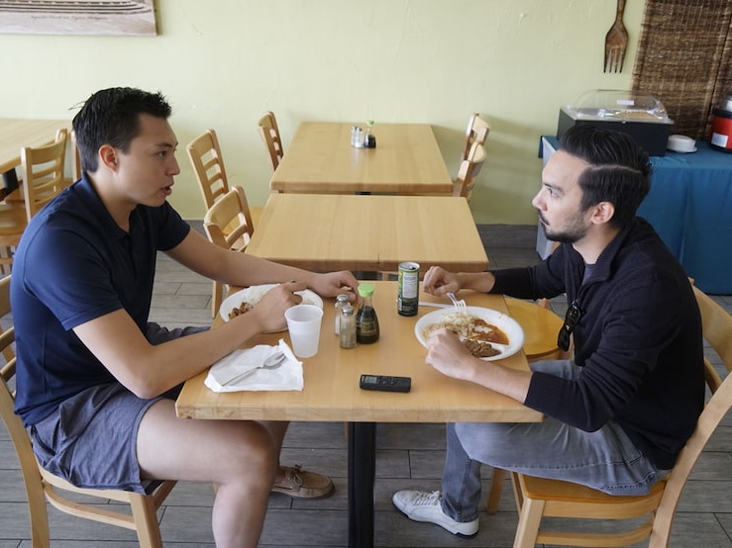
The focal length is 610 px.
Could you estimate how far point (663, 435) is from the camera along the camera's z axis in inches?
51.3

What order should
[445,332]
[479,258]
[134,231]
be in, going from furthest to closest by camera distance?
[479,258] → [134,231] → [445,332]

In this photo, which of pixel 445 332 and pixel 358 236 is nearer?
pixel 445 332

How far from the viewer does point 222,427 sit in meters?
1.34

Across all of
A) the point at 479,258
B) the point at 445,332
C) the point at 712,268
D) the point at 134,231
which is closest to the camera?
the point at 445,332

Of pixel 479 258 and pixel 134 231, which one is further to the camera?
pixel 479 258

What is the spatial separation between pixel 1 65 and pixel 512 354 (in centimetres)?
362

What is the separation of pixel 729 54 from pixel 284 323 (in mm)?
3328

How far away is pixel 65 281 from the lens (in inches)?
48.1

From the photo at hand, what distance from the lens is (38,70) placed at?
3.60 meters

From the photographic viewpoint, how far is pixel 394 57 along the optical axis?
3.56 meters

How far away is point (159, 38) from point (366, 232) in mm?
2298

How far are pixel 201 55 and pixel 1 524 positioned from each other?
267cm

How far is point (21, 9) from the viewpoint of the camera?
11.3 feet

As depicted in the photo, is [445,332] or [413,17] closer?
[445,332]

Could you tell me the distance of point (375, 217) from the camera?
7.00 feet

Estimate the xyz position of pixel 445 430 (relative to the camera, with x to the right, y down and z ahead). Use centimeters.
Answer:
(30, 59, 227)

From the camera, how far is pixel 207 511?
189 cm

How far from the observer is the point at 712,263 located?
128 inches

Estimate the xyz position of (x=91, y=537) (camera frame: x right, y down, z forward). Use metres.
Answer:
(-0.81, 0.78, 1.81)

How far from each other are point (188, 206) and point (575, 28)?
8.47 ft

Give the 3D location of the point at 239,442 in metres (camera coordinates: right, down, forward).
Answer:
(-0.28, 0.37, 1.32)

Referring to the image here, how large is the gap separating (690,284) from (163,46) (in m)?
3.22
